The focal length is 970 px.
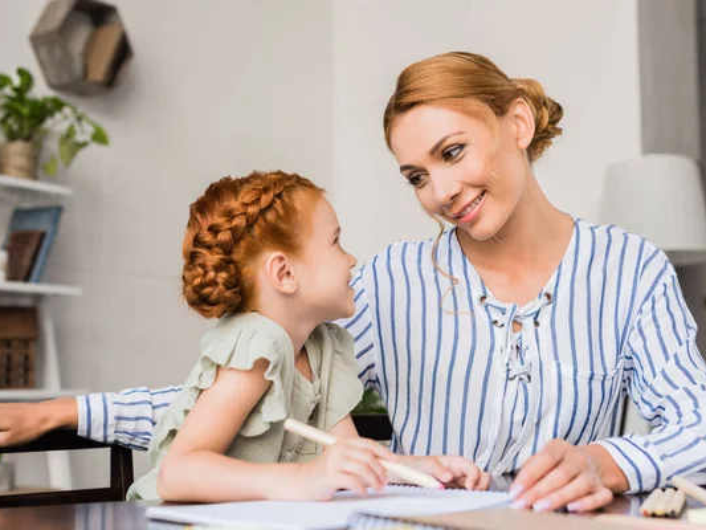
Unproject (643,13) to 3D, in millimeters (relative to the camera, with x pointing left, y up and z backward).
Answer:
(-1058, 915, -3534)

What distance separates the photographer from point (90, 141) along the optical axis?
338 centimetres

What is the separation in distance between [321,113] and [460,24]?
2.51ft

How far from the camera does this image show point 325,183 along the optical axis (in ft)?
14.2

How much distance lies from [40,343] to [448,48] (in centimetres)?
205

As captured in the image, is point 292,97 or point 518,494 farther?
point 292,97

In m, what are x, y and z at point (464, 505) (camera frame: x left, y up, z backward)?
(-0.10, -0.21, -0.84)

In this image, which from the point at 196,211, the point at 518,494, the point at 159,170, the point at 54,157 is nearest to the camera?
the point at 518,494

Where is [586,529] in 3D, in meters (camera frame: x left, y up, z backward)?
(-0.18, -0.20, -0.73)

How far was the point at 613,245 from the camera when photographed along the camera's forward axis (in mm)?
1578

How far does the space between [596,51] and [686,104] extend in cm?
42

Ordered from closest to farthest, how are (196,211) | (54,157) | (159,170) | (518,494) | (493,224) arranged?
(518,494), (196,211), (493,224), (54,157), (159,170)

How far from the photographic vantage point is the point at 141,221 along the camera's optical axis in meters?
3.57

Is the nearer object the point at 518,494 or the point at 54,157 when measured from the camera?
the point at 518,494

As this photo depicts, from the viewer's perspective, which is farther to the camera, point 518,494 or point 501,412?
point 501,412

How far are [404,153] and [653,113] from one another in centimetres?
233

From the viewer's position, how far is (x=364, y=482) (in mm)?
860

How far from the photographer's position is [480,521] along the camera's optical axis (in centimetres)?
75

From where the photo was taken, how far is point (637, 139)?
3.47 meters

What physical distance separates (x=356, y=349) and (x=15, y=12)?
2.17 m

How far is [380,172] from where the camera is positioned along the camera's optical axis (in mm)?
4263

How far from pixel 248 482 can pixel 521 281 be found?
788 mm

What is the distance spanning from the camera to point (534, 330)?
150 cm
